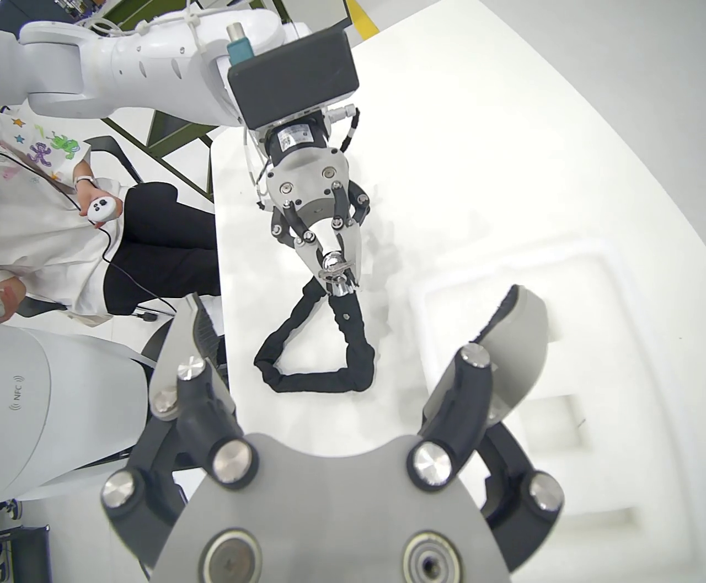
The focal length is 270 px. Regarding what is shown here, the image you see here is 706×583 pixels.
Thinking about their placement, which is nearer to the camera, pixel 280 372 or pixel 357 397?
pixel 357 397

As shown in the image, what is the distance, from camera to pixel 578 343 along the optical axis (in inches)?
9.04

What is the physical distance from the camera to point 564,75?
945 mm

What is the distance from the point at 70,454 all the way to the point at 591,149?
76.4 cm

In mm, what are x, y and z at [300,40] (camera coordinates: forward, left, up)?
(130, 21, 124)

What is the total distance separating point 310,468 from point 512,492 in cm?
5.5

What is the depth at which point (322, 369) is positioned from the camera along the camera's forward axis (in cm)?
35.2

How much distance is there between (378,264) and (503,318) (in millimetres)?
279

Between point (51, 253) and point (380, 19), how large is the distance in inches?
77.12

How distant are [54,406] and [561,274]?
0.596 m

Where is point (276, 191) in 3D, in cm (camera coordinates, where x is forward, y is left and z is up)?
(23.2, 5.7, 7.9)

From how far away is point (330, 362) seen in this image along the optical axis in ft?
1.148

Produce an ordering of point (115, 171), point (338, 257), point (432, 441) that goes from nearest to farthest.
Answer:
point (432, 441) → point (338, 257) → point (115, 171)

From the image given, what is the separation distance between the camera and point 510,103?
0.350 m

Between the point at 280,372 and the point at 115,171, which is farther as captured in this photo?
the point at 115,171

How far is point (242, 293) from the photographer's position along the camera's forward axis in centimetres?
44.0

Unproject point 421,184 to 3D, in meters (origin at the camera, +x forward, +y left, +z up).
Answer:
(0.369, -0.113, 0.136)

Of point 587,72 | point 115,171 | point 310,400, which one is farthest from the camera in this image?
point 115,171

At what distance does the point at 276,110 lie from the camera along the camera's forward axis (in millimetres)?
144

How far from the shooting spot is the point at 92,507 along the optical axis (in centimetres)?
115.6

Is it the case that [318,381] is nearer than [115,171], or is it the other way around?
[318,381]

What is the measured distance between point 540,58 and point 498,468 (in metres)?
0.531

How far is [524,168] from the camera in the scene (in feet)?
1.051
